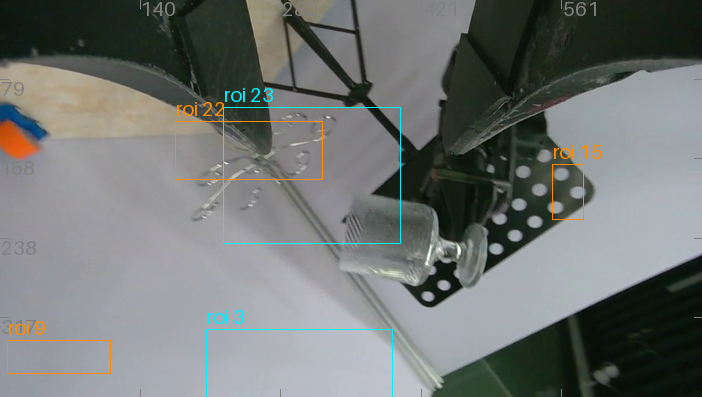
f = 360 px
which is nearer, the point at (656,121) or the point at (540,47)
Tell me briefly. It's the point at (540,47).
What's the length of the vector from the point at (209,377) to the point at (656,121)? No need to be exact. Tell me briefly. They're about 943 millimetres apart.
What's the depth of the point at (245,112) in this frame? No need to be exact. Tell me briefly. 114 millimetres, roughly.
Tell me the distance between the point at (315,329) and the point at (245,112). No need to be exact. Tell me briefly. About 805 millimetres apart.
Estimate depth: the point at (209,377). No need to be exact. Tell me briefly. Looks like 605 millimetres.
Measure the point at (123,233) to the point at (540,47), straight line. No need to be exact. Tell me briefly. 749 millimetres or so.
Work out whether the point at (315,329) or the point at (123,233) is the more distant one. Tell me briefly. The more distant is the point at (315,329).
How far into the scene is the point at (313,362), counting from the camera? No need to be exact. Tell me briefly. Roughly 776 millimetres from the viewpoint.
